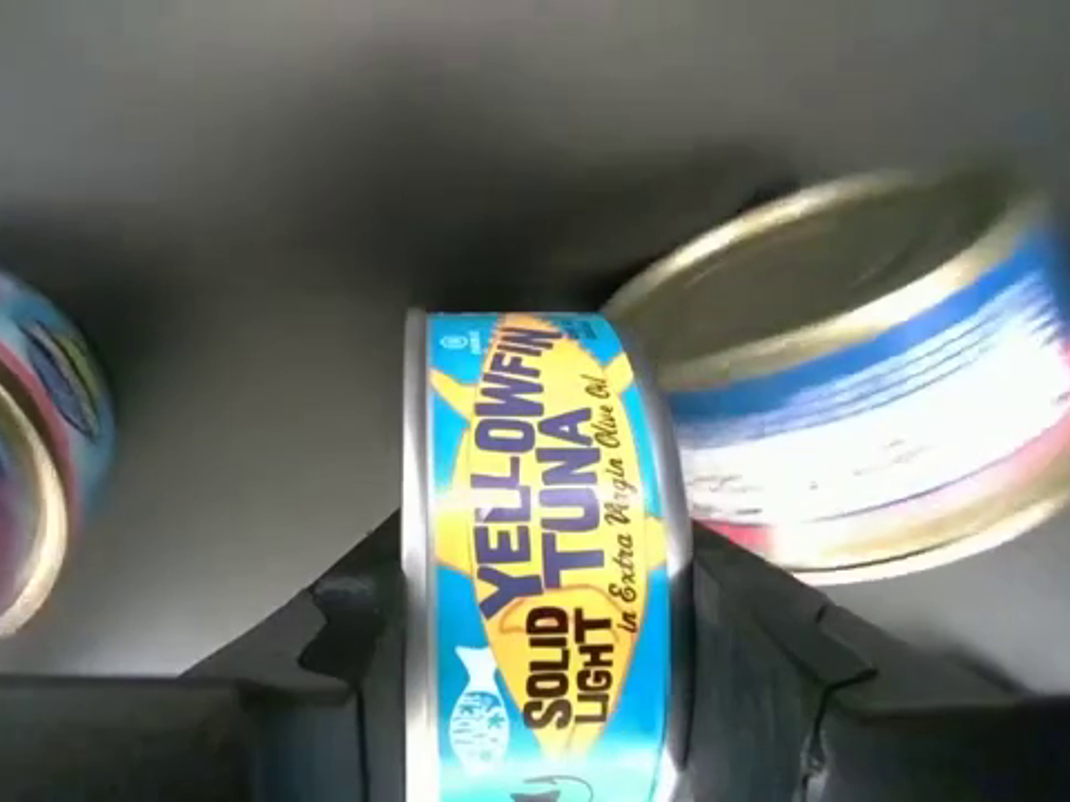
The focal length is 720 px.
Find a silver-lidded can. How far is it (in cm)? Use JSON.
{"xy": [545, 533], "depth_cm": 7.9}
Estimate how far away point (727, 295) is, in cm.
14.6
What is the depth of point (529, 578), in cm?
7.7
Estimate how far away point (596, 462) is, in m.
0.083
